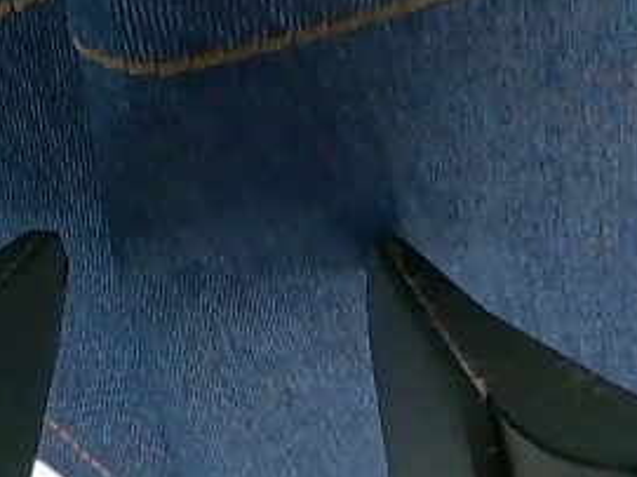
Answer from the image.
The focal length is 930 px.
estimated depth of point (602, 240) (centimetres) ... 15.7
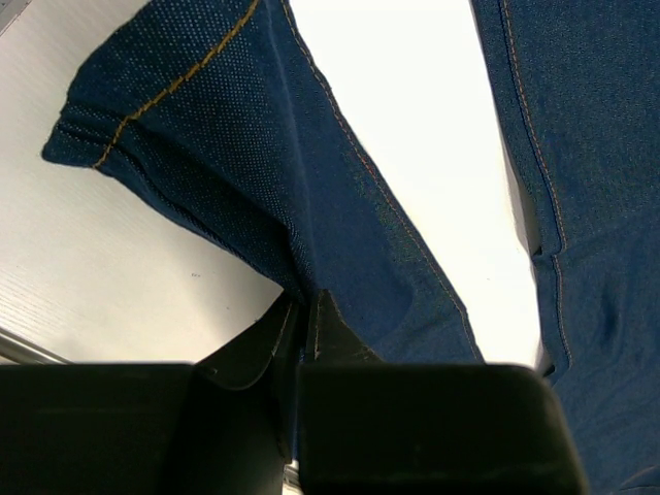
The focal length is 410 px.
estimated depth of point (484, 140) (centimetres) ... 24.1
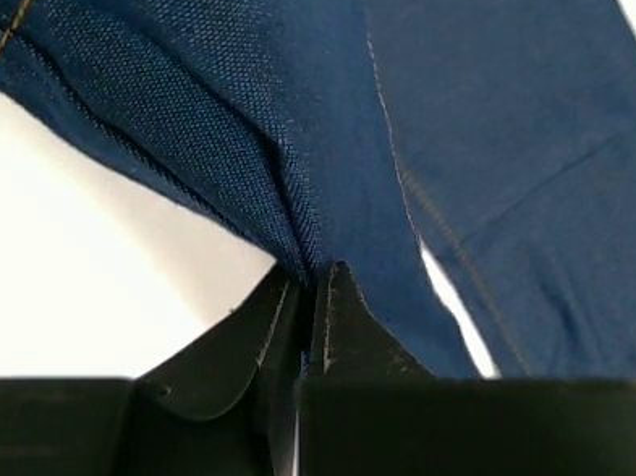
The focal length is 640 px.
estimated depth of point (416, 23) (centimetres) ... 32.2
